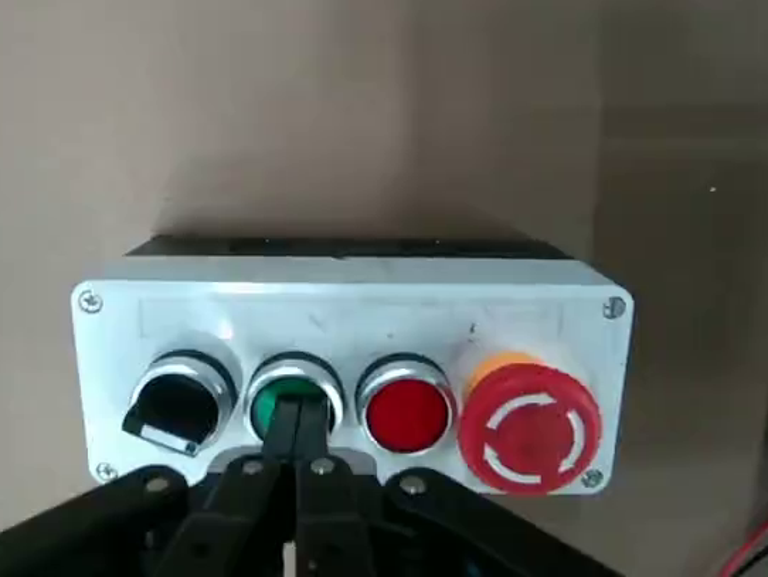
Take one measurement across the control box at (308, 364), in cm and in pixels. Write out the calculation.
Real size ≈ 16.7 cm
Edge pixels: (78, 363), (623, 367)
Size in pixels = √((623 − 78)² + (367 − 363)²) = 545 px
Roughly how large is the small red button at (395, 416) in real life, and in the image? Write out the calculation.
Real size ≈ 2.4 cm
Edge pixels: (366, 416), (448, 416)
Size in pixels = 448 − 366 = 82 px
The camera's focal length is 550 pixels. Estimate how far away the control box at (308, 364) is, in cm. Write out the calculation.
Depth = focal length × real size ÷ size in pixels = 550 × 16.7 ÷ 545 = 16.9 cm
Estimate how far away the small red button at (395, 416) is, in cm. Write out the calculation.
Depth = focal length × real size ÷ size in pixels = 550 × 2.4 ÷ 82 = 16.1 cm
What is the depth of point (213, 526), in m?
0.083
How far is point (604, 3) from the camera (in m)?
0.203
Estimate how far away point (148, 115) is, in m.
0.215
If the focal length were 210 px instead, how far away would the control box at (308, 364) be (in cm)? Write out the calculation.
Depth = focal length × real size ÷ size in pixels = 210 × 16.7 ÷ 545 = 6.4 cm
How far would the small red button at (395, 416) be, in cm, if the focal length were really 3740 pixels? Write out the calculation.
Depth = focal length × real size ÷ size in pixels = 3740 × 2.4 ÷ 82 = 109.5 cm
